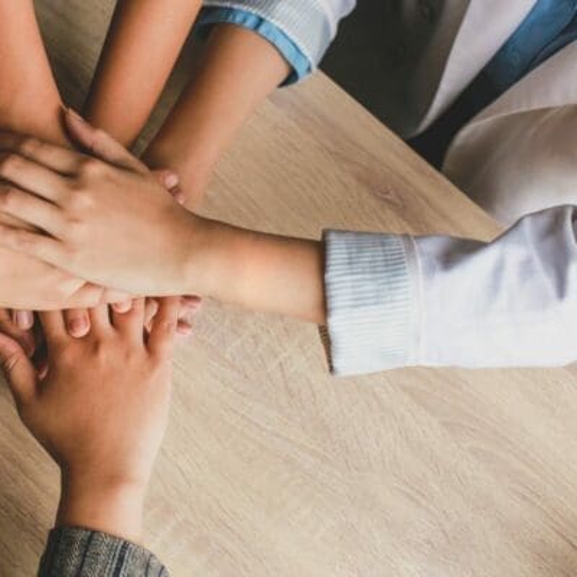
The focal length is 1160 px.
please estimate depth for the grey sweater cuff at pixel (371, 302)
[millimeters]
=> 889 millimetres
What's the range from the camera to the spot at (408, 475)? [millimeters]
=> 904 millimetres
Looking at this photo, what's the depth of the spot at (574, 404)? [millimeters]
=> 919 millimetres
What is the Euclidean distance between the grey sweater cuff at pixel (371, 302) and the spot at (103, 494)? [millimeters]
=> 251 millimetres
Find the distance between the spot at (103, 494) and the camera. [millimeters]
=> 879 millimetres
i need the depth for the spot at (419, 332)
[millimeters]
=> 892 millimetres
